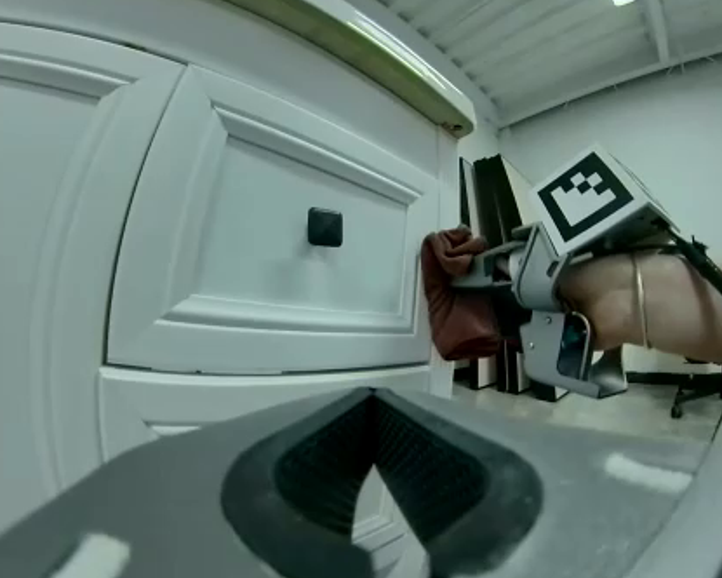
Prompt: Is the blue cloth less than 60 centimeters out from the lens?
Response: No blue cloth visible.

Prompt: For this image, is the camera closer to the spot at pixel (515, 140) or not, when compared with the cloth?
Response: No.

